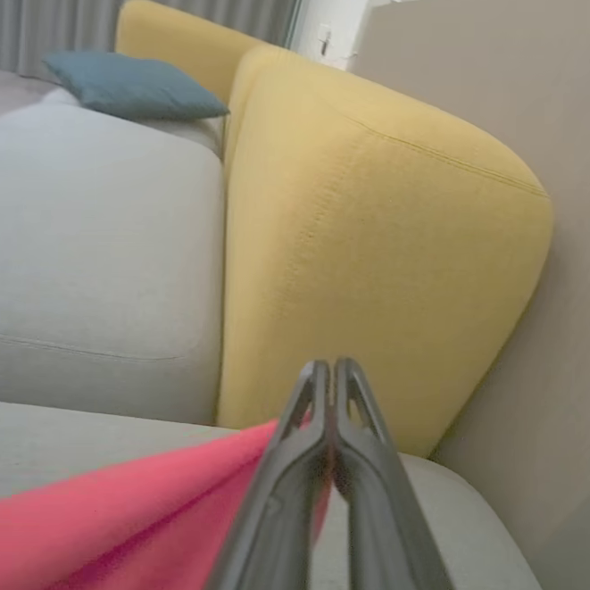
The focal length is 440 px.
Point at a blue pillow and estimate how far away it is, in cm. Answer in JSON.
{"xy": [133, 88], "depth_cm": 134.7}
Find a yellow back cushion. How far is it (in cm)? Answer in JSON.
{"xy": [391, 209], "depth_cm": 40.8}
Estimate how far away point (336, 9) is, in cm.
183.3
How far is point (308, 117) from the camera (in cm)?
51.7
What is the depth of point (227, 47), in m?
2.283
